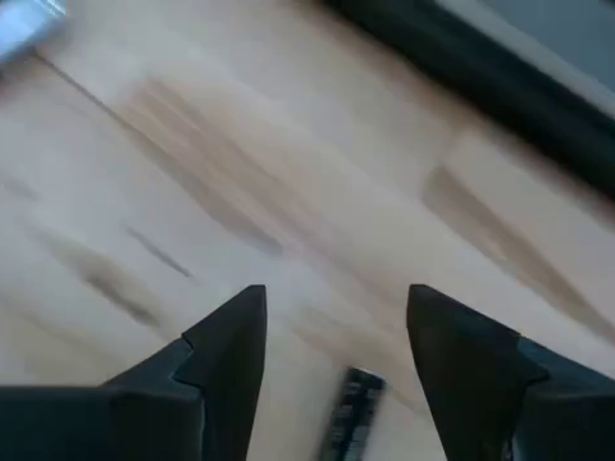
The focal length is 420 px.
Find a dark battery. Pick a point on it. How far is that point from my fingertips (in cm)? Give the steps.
Where the fingertips would meet: at (336, 302), depth ≈ 10.9 cm
Dark battery: at (351, 410), depth ≈ 13.5 cm
Forward = object depth - fingertip depth = 13.5 - 10.9 = 2.6 cm
Right of the fingertips ≈ 0.7 cm
Down from the fingertips ≈ 4.0 cm
Straight-line distance = √(forward² + right² + down²) = √(2.6² + 0.7² + 4.0²) = 4.8 cm
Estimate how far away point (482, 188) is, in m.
0.161
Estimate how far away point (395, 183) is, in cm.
16.0
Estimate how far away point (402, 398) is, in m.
0.139
